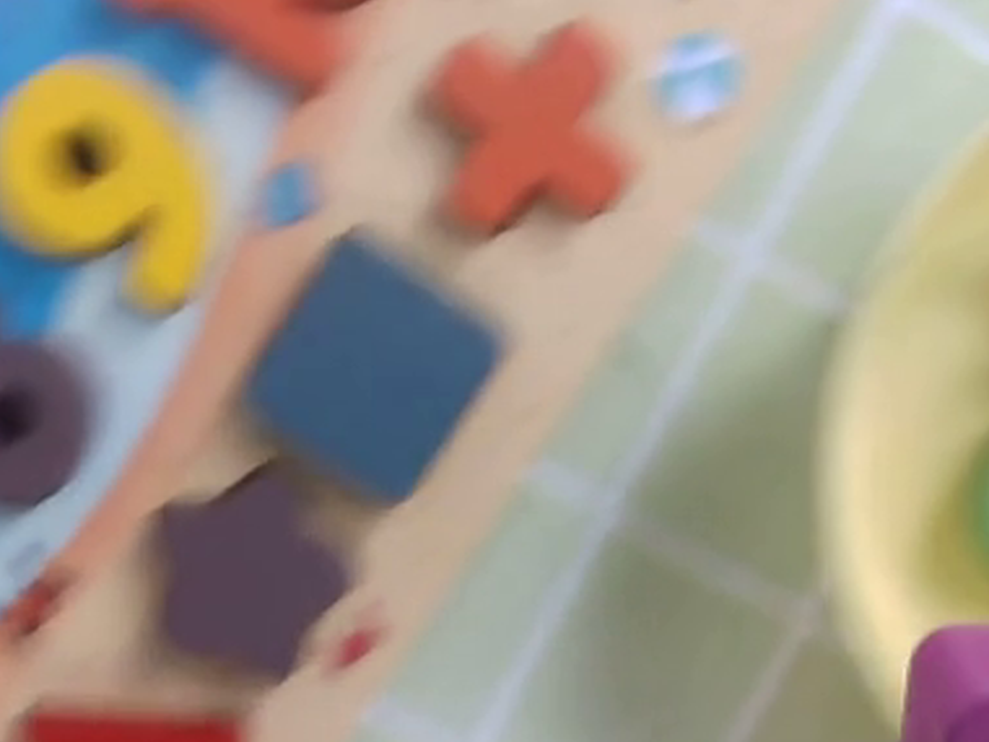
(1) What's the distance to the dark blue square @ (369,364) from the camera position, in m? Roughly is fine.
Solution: 0.25 meters
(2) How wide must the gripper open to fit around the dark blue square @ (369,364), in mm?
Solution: 33 millimeters
